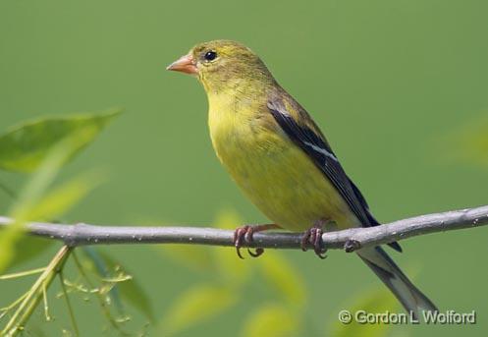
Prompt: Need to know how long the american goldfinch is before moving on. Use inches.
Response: The length of the american goldfinch is about 5 inches.

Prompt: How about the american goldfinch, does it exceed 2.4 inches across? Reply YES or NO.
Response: NO

